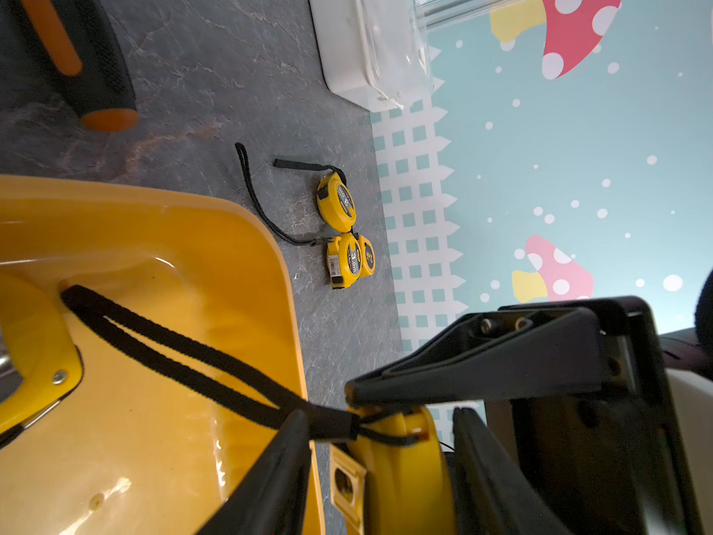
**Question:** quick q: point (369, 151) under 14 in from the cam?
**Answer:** No.

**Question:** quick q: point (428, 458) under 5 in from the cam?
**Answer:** Yes.

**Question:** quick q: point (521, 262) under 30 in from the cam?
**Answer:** Yes.

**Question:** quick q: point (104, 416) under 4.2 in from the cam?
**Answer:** No.

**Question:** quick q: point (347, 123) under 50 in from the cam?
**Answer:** Yes.

